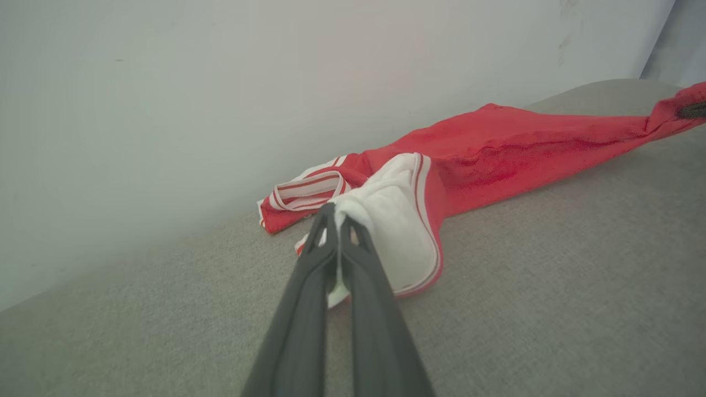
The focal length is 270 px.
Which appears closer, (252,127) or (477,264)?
(477,264)

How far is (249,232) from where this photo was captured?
277 mm

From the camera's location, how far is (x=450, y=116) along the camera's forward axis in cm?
55.9

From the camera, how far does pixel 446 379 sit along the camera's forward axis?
14.9cm

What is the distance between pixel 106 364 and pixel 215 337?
3.27 inches

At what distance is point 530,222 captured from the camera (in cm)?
22.7

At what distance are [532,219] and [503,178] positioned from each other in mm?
50

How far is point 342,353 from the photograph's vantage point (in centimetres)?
16.7

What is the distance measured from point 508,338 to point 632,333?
0.075 meters

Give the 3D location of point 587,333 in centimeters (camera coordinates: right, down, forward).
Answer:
(14.2, 8.7, 15.5)

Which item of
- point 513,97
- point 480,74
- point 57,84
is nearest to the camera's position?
point 57,84

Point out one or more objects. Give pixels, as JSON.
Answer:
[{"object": "white sleeve", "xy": [397, 236]}]

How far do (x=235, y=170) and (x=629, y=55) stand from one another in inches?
42.30

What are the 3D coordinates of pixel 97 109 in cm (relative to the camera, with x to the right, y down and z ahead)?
(-32.1, -10.3, 32.4)

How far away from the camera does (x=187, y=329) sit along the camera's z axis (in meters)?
0.195

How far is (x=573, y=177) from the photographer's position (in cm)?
26.6

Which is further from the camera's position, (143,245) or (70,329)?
(143,245)

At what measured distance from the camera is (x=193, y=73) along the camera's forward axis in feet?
1.138
